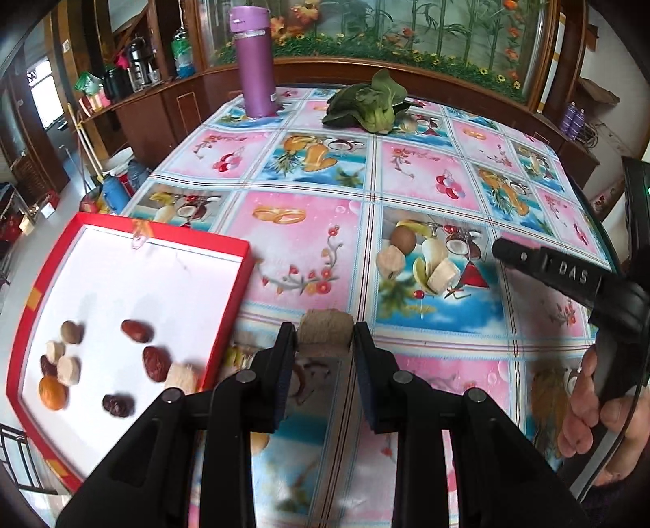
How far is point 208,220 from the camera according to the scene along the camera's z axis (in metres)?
0.238

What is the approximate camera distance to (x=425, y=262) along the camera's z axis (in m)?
0.210

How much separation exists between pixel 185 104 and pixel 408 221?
139.2 centimetres

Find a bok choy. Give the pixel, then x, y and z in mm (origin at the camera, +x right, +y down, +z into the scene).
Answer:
(365, 104), at (60, -228, 291)

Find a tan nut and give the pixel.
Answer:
[72,332]

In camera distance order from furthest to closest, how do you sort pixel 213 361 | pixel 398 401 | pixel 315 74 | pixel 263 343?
1. pixel 315 74
2. pixel 263 343
3. pixel 213 361
4. pixel 398 401

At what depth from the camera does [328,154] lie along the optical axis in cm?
30.3

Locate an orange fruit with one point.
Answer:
[52, 391]

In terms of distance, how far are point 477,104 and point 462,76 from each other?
0.547ft

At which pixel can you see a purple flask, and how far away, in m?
(257,64), 0.303 m

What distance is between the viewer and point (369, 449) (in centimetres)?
12.8

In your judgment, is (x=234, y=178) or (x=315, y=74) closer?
(x=234, y=178)

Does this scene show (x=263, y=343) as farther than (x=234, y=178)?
No

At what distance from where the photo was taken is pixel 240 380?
7.5cm

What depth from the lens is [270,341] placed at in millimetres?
171

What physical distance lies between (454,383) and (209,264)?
0.720ft

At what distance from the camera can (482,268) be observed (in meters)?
0.207

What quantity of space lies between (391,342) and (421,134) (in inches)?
13.88

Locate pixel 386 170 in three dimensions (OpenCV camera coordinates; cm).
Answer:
(7.8, -11.9, 28.5)

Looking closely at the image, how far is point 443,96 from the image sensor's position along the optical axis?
89.3 centimetres

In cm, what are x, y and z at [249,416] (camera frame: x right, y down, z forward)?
(-2.3, 4.6, 6.5)
